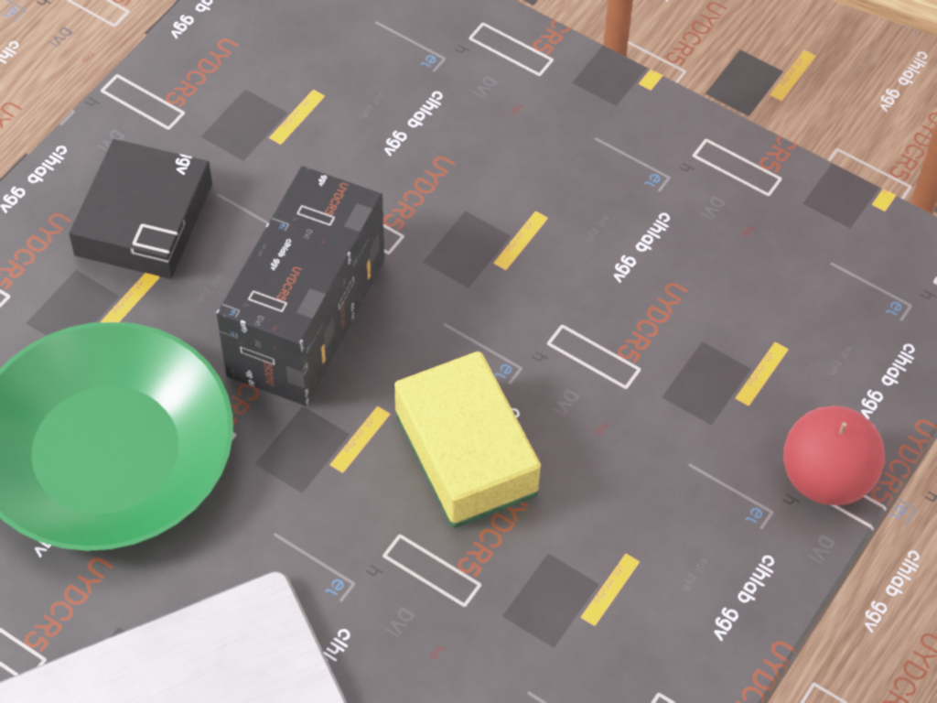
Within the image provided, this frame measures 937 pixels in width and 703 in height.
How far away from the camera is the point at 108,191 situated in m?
1.393

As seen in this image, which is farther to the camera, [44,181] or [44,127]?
[44,127]

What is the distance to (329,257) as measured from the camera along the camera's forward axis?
130.9 centimetres

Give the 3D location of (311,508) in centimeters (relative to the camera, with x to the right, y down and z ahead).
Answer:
(-9.6, 9.6, 130.1)

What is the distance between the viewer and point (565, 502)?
130.6cm

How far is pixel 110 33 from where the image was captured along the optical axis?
268.4cm

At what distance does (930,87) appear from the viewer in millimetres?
2656

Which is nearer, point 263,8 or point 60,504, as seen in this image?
point 60,504

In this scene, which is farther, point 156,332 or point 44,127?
point 44,127

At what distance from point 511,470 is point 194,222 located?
0.294 meters

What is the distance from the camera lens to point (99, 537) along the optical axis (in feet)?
4.157

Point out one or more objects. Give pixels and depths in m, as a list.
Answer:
- sponge (467, 439): 1.283 m
- box (302, 286): 1.298 m

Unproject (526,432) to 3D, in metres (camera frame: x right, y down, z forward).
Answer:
(0.036, 0.051, 1.332)

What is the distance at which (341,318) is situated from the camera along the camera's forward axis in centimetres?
134.6

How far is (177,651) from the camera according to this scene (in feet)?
4.055

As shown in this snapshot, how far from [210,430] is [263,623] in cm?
13.4

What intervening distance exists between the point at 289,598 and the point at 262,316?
0.171 meters

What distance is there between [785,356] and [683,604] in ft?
0.627
